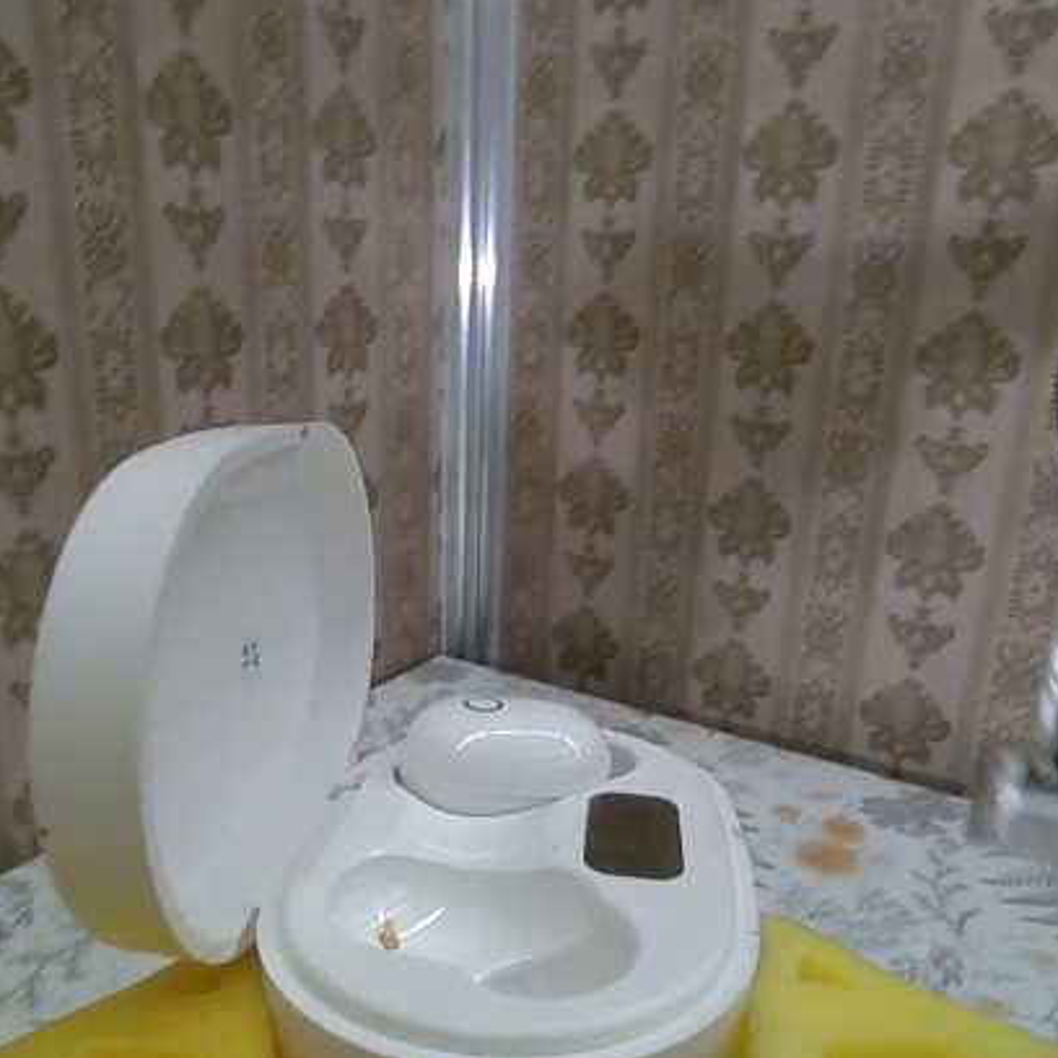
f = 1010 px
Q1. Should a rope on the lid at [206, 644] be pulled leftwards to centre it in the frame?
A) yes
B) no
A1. B) no

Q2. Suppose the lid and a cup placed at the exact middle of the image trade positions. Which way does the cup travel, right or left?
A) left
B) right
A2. A) left

